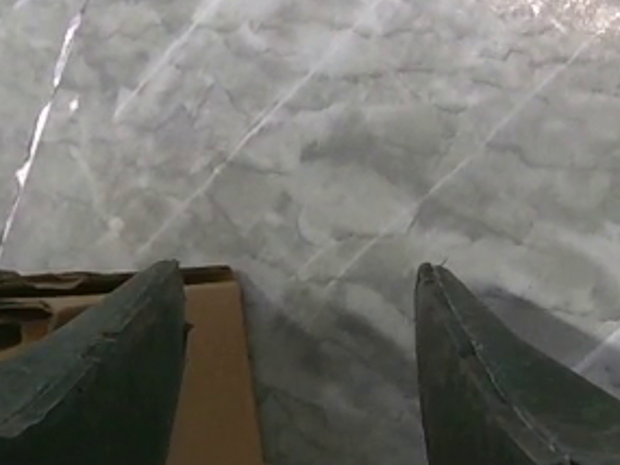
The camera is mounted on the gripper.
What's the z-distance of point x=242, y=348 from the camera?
Roughly 17.8 cm from the viewpoint.
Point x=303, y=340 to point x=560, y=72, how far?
About 7.3 cm apart.
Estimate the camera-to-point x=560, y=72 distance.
It's roughly 14.6 cm from the lens.
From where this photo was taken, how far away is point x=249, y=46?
It's about 17.9 cm away.
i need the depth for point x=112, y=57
Roughly 19.8 cm.
